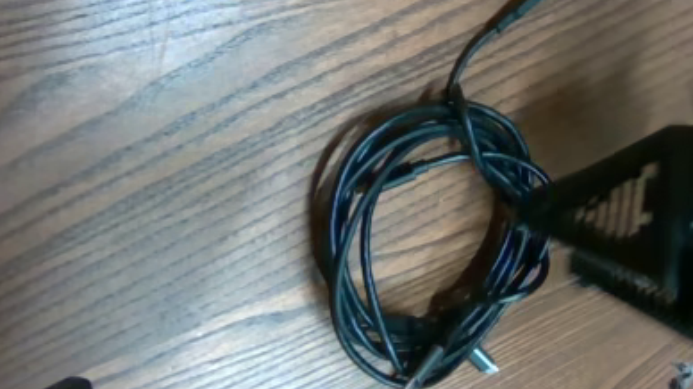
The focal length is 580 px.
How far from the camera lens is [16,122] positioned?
222 millimetres

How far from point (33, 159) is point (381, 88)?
14.8cm

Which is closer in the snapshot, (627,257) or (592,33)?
(627,257)

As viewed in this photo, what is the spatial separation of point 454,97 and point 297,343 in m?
0.14

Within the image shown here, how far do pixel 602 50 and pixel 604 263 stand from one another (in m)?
0.15

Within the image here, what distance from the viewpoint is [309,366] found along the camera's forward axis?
0.29 meters

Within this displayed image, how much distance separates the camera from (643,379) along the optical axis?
0.41 meters

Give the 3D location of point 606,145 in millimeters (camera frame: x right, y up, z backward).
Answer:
(158, 30, -343)

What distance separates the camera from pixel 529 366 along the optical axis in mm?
359

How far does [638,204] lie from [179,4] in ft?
0.67

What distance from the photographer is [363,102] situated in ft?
0.90

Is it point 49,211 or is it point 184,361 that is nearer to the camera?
point 49,211

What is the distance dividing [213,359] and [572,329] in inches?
9.04

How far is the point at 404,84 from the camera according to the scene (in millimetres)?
280

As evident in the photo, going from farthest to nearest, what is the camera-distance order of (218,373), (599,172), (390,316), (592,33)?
(592,33) > (390,316) > (218,373) > (599,172)

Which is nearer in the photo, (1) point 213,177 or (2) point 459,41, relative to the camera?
(1) point 213,177

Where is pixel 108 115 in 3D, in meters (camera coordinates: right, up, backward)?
(-0.092, 0.031, -0.233)

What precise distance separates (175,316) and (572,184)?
0.19m

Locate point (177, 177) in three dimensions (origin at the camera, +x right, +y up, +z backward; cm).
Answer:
(-7.0, 0.7, -24.9)

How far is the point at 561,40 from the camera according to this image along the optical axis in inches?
12.29

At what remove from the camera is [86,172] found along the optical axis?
0.770 feet

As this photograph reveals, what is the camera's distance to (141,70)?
23.5cm

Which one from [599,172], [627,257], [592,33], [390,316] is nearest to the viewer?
[627,257]
